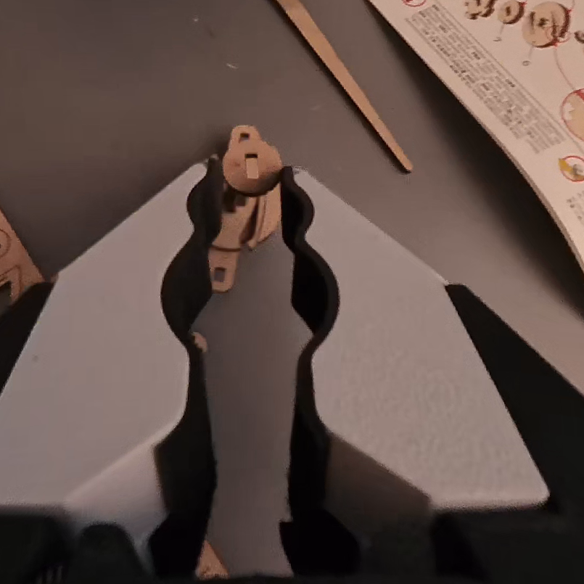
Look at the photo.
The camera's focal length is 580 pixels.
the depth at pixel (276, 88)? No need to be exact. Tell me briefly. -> Approximately 20 cm.
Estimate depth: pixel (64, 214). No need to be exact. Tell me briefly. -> I'd estimate 18 cm.
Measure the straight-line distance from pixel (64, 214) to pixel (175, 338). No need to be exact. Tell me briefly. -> roughly 12 cm
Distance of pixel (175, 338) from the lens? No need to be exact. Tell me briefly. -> The depth is 9 cm.
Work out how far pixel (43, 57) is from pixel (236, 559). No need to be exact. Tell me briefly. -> Roughly 17 cm in a straight line.
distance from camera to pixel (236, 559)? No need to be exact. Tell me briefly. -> The depth is 17 cm.
